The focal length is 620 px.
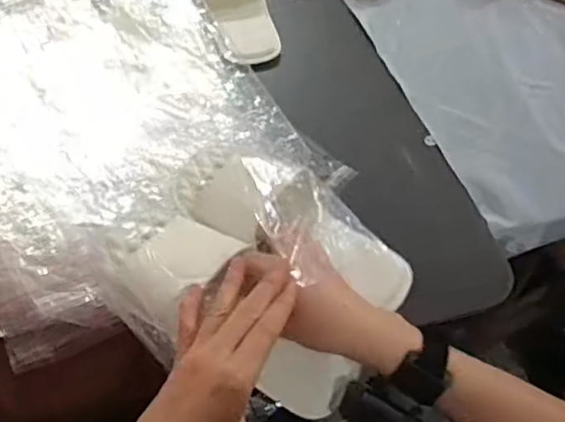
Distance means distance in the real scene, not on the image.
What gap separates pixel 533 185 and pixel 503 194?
36mm

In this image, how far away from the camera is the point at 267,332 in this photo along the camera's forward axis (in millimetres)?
423

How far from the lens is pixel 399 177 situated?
735 millimetres

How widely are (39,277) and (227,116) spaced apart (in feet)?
0.87

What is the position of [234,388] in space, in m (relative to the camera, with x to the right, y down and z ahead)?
(-0.031, 0.116, 0.393)

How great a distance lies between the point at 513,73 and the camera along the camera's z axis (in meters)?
0.79

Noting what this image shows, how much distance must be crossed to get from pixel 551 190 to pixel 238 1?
0.47 meters

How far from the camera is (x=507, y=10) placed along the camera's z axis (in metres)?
0.85

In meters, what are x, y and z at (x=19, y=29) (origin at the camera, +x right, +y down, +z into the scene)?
(-0.306, -0.211, 0.711)

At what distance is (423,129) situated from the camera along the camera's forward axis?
2.472 ft

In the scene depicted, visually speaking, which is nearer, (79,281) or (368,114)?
(79,281)

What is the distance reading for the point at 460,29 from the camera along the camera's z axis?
0.83m

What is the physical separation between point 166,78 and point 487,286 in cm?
42.2

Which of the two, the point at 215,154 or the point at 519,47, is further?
the point at 519,47

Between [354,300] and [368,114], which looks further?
[368,114]

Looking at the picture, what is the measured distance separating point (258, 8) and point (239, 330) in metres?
0.55

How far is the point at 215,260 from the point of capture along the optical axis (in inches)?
20.55

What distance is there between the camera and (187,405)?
0.39 meters

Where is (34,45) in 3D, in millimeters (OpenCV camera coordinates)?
(-287, -191, 707)

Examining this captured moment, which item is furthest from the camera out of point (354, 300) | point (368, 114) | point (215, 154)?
point (368, 114)

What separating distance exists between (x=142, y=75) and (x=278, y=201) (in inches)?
11.33

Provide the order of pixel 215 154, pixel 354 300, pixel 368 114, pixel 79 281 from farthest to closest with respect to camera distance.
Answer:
pixel 368 114, pixel 215 154, pixel 79 281, pixel 354 300

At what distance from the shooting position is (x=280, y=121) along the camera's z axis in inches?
27.33
